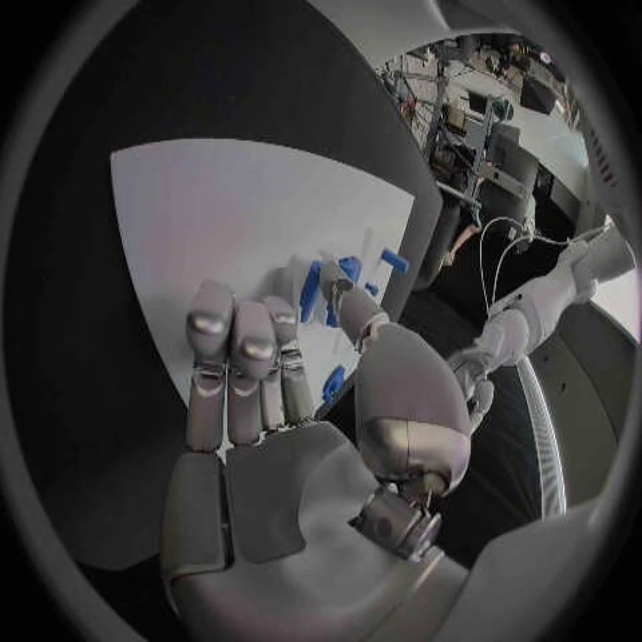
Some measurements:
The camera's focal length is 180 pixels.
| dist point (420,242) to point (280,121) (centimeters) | 51.4 |
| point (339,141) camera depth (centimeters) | 11.7 |
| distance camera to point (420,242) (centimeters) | 46.3 |
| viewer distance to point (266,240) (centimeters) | 11.6 |
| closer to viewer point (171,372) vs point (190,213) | point (190,213) |
